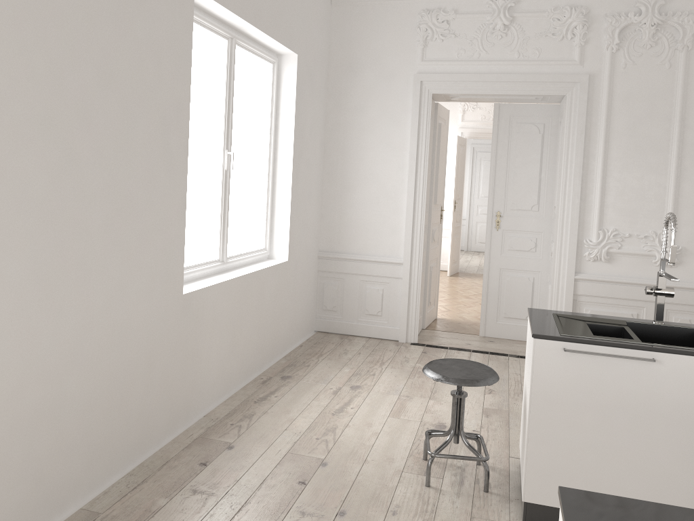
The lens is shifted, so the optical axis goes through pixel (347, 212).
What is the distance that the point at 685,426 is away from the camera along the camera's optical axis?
258 centimetres

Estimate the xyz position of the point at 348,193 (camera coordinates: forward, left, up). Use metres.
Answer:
(5.97, -0.02, 0.19)

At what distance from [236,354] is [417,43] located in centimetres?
334

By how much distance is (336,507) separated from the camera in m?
2.82

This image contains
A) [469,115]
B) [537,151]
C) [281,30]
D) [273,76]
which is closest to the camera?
[281,30]

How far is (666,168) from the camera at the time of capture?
522 cm

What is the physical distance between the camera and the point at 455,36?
18.5 feet

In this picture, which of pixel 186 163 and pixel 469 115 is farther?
pixel 469 115

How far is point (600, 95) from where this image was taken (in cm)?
533

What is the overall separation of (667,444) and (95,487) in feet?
8.59

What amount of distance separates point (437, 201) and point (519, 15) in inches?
80.6

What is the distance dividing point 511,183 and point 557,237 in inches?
34.1

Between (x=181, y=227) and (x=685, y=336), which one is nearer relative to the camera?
(x=685, y=336)

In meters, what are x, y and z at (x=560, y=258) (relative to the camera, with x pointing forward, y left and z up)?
(5.46, -1.95, -0.41)

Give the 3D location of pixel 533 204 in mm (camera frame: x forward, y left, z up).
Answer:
(6041, -1883, 81)

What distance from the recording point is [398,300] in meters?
5.86

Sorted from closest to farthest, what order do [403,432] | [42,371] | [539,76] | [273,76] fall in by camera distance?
[42,371], [403,432], [273,76], [539,76]

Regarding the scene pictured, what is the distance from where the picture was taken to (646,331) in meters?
3.07

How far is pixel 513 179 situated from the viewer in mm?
6092

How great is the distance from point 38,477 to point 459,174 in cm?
875

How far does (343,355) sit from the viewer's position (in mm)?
5309

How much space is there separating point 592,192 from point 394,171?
1.81 m

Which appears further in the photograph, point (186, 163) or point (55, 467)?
point (186, 163)
